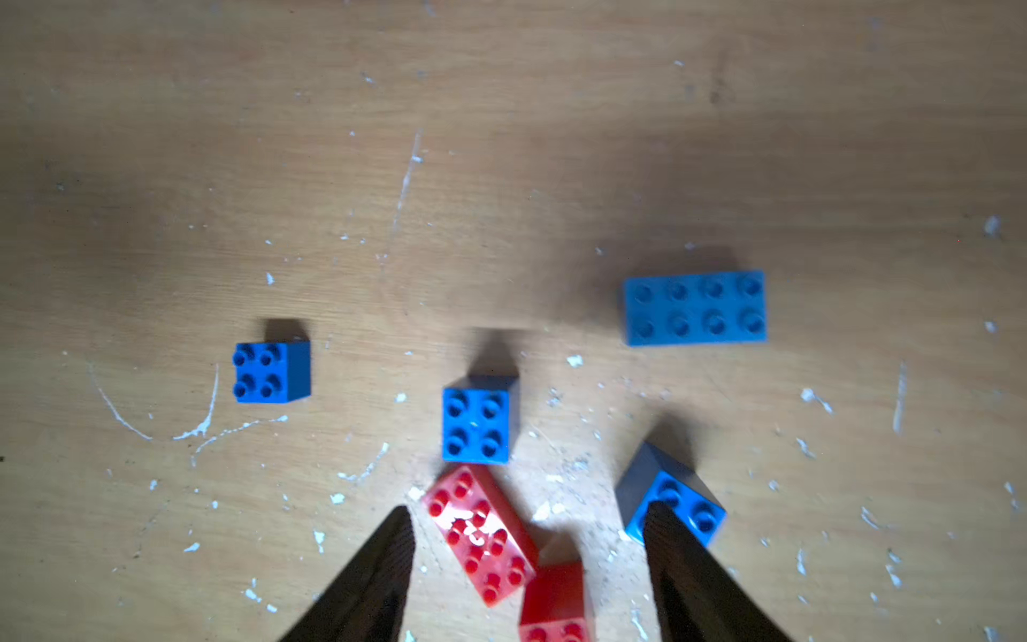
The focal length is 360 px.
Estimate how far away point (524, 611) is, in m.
0.173
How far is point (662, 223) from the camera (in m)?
0.190
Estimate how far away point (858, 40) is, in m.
0.177
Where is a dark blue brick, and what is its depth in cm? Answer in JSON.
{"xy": [693, 308], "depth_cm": 17.0}
